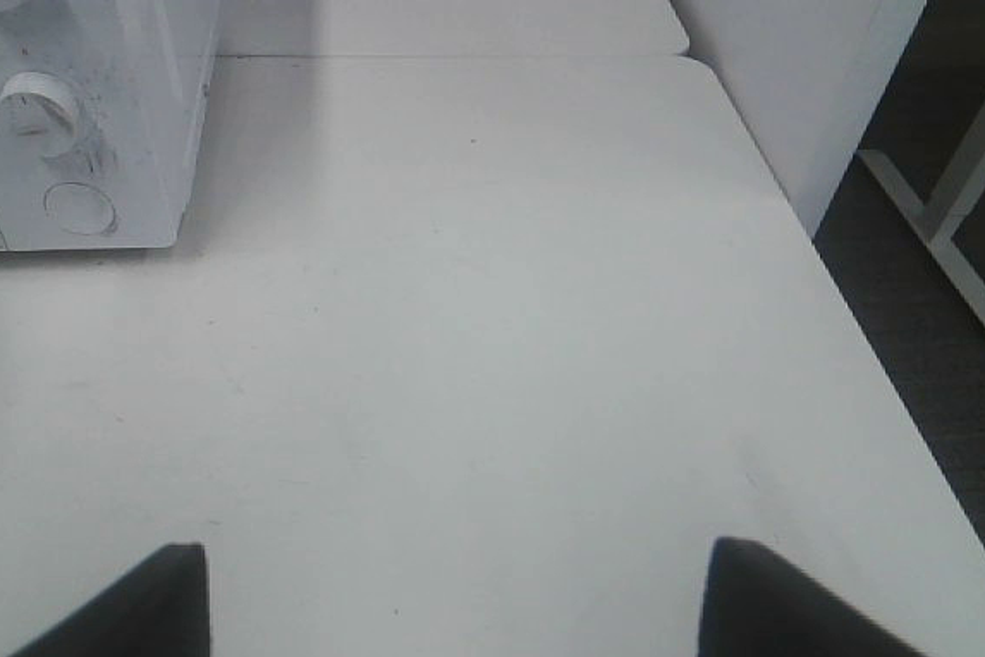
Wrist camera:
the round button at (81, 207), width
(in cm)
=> around 3.6 centimeters
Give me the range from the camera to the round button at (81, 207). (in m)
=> around 0.473 meters
